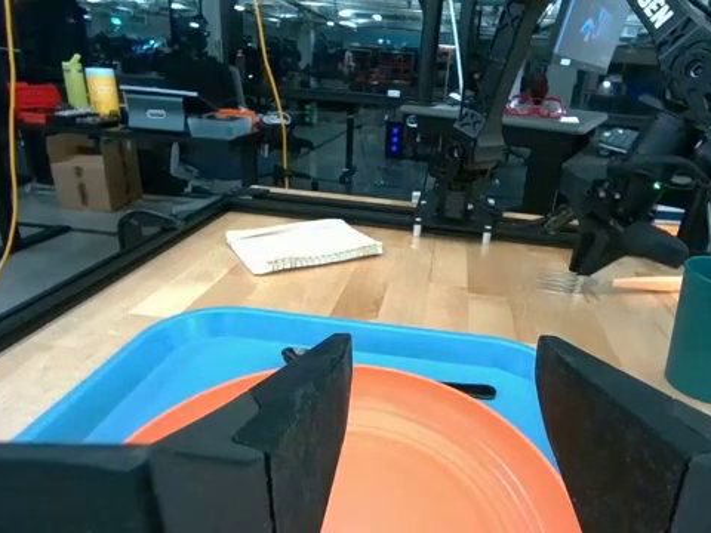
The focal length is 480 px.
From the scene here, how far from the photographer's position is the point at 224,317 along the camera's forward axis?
1.476ft

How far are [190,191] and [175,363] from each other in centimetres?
307.0

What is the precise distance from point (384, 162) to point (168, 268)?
10.729 ft

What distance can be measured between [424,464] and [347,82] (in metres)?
3.602

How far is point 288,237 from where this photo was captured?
679 millimetres

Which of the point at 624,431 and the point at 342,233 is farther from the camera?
the point at 342,233

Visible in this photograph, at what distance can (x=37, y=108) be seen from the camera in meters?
2.043

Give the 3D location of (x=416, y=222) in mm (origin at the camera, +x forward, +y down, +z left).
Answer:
(767, -70, -100)

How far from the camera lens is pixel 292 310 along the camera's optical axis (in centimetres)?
50.6

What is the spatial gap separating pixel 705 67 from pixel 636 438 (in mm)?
522

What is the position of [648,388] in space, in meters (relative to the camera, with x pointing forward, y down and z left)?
(0.074, 0.020, -0.048)

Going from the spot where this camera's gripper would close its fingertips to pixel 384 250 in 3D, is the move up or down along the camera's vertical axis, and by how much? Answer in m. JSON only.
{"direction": "up", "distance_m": 0.042}

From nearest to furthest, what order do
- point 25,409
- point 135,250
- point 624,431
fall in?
point 624,431, point 25,409, point 135,250

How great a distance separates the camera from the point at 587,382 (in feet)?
0.255

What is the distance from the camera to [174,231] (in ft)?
2.164

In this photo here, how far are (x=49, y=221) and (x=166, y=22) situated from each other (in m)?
1.610

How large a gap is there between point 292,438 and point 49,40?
4.062 meters

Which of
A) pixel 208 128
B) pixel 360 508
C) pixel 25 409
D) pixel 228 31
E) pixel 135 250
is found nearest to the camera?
pixel 360 508

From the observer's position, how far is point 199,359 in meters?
0.414

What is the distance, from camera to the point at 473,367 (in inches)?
16.51

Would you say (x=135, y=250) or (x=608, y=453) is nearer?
(x=608, y=453)

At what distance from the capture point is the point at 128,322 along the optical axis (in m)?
0.467

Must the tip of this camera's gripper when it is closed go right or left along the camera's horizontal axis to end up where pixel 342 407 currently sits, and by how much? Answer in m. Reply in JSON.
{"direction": "left", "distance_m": 0.022}

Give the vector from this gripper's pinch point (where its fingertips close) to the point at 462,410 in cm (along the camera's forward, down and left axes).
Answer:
(21.1, 7.8, -5.3)

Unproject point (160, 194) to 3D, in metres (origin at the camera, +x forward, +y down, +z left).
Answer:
(3.462, -0.500, 1.345)

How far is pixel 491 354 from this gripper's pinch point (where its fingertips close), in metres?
0.333

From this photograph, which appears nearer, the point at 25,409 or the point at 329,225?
the point at 25,409
